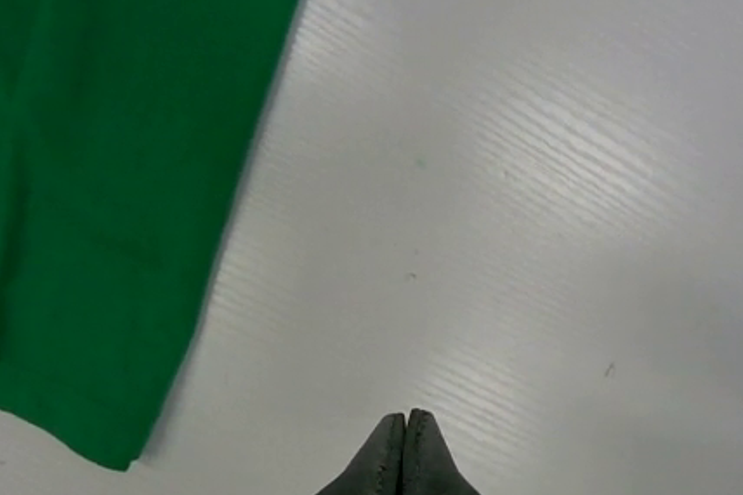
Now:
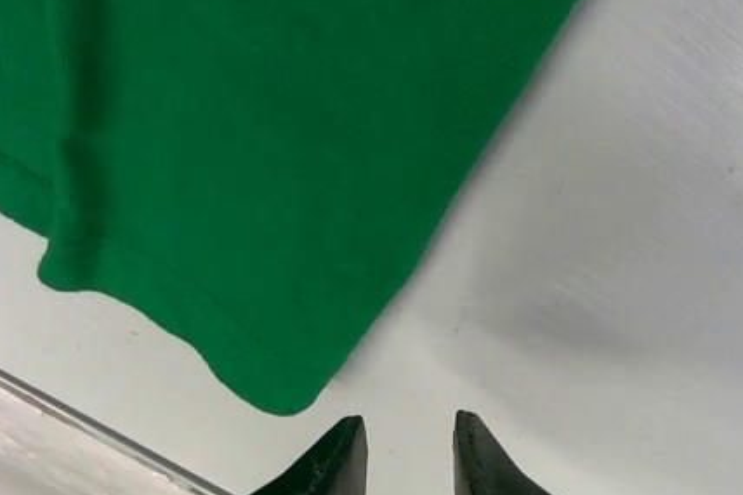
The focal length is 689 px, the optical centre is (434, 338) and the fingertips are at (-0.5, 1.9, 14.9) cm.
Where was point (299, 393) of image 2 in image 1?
[130, 443]
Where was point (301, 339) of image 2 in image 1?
[129, 398]
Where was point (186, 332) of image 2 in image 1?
[46, 421]
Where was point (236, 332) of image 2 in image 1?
[85, 407]
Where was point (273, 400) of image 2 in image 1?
[110, 452]
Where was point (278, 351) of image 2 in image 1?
[114, 413]
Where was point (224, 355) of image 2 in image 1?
[75, 426]
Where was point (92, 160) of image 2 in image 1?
[2, 300]
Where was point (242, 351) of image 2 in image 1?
[88, 418]
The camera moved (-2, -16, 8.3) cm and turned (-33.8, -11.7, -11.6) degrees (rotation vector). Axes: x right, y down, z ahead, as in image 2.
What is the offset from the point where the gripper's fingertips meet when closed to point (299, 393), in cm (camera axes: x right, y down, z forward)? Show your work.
Same point in image 1: (130, 443)
Lens distortion: small
Without the rotation = (130, 443) rotated by (33.8, 11.7, 11.6) degrees = (293, -32)
Shift in y = -32 − 393 = -425 px
Pixels from centre = -32 − 338 = -370 px
Depth = (focal length × move down − pixels from centre × move ahead) / shift = (689 × (-16) − (-370) × 8.3) / (-425) = (-11024 − (-3071)) / (-425) = -7953 / (-425) = 18.7 cm
Right of the camera = (x − centre x) × depth / focal length = (299 − 434) × 18.7 / 689 = -3.7 cm
Down from the camera = (y − centre y) × depth / focal length = (393 − 338) × 18.7 / 689 = 1.5 cm
Offset = (right, down, depth) − fingertips = (-3.7, 1.5, 18.7) − (-0.5, 1.9, 14.9) = (-3.2, -0.4, 3.8) cm
Between the fingers? no
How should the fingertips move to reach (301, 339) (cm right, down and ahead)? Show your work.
Same point in image 1: (129, 398)
Lens distortion: small
Without the rotation = (129, 398) rotated by (33.8, 11.7, 11.6) degrees = (293, -86)
Shift in y = -86 − 339 = -425 px
Pixels from centre = -86 − 338 = -424 px
Depth = (focal length × move down − pixels from centre × move ahead) / shift = (689 × (-16) − (-424) × 8.3) / (-425) = (-11024 − (-3519.2)) / (-425) = -7504.8 / (-425) = 17.7 cm
Right of the camera = (x − centre x) × depth / focal length = (301 − 434) × 17.7 / 689 = -3.4 cm
Down from the camera = (y − centre y) × depth / focal length = (339 − 338) × 17.7 / 689 = 0.0 cm
Offset = (right, down, depth) − fingertips = (-3.4, 0.0, 17.7) − (-0.5, 1.9, 14.9) = (-2.9, -1.9, 2.8) cm
Between the fingers? no
